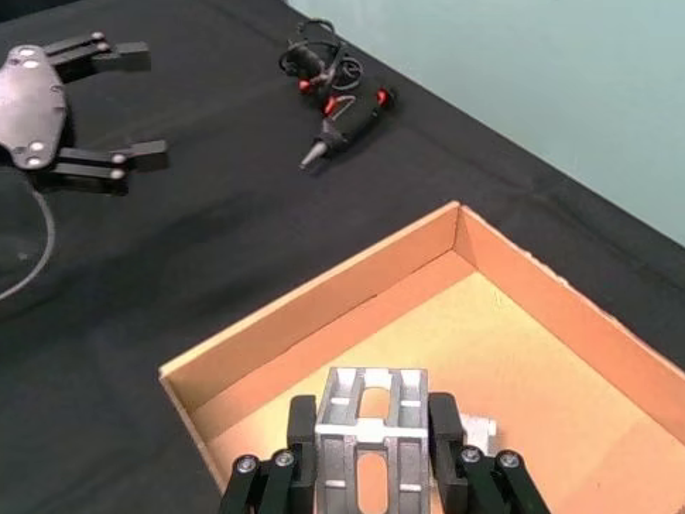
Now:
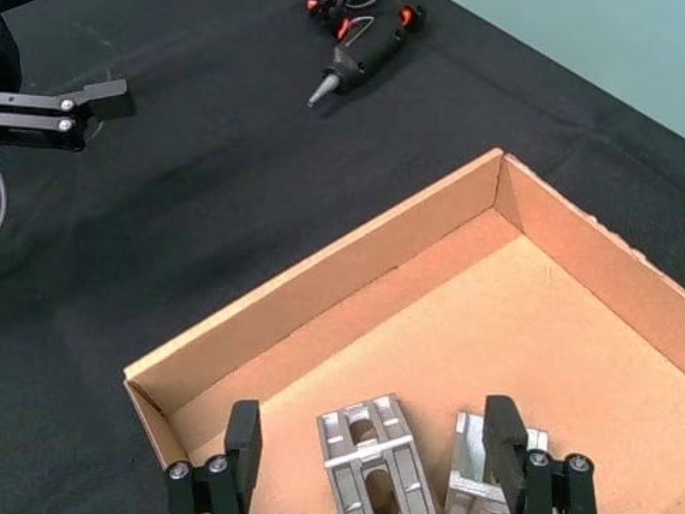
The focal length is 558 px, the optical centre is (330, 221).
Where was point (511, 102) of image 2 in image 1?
[468, 167]
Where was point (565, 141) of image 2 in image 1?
[511, 199]
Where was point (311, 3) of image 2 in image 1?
[303, 84]
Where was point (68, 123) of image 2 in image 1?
[119, 173]
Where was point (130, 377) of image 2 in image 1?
[166, 374]
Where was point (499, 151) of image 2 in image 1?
[456, 203]
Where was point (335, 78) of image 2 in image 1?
[323, 145]
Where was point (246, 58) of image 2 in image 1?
[246, 127]
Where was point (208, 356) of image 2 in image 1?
[224, 361]
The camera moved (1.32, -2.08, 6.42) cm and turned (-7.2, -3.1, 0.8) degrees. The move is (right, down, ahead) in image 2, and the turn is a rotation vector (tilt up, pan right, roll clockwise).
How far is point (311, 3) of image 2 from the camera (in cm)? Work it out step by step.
Same point in image 1: (303, 84)
Lens distortion: small
Corrected for the turn = (303, 84) rotated by (7.2, 3.1, -0.8) degrees = (330, 7)
Disparity in x = 330 - 311 = 19 px
Pixels from centre = 330 - 330 = 0 px
Depth = (focal length * move right - pixels from centre * move ahead) / disparity = (558 * 1.32 - 0 * 6.42) / 19 = (736.56 - 0) / 19 = 736.56 / 19 = 38.8 cm
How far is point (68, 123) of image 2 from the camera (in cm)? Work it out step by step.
Same point in image 1: (119, 173)
Lens distortion: small
Corrected for the turn = (119, 173) rotated by (7.2, 3.1, -0.8) degrees = (148, 106)
Disparity in x = 148 - 68 = 80 px
Pixels from centre = 148 - 330 = -182 px
Depth = (focal length * move right - pixels from centre * move ahead) / disparity = (558 * 1.32 - (-182) * 6.42) / 80 = (736.56 - (-1168.44)) / 80 = 1905 / 80 = 23.8 cm
